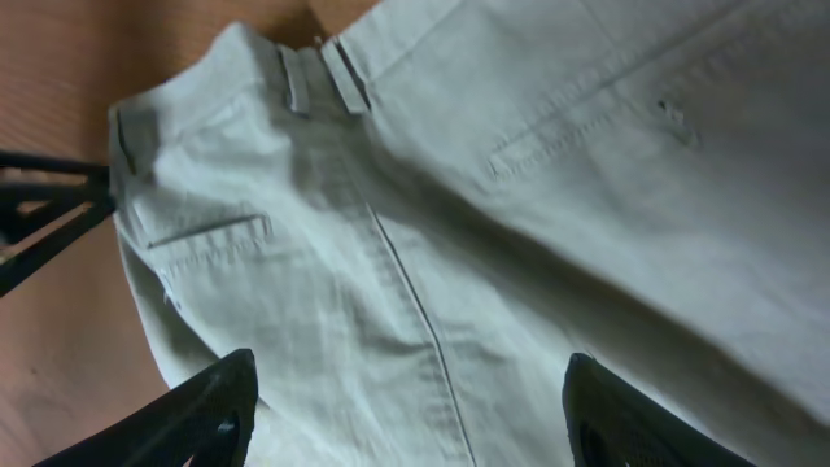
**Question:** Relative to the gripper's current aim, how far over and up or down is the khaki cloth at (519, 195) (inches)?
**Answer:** Go 1.9 in right and 0.2 in up.

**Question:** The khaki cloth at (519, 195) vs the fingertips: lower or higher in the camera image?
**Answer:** In the camera image, the khaki cloth at (519, 195) appears higher than the fingertips.

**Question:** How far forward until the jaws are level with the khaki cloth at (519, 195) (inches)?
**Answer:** 4.4 in along the approach axis.

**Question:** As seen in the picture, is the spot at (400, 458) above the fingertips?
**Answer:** No.

